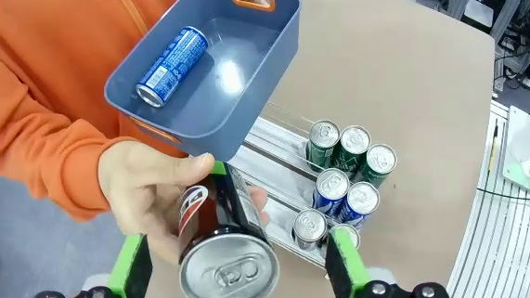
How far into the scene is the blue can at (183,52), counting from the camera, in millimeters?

495

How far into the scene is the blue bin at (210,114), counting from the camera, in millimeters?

493

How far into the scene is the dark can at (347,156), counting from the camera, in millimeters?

539

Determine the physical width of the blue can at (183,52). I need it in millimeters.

49

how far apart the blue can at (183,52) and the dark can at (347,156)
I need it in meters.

0.316

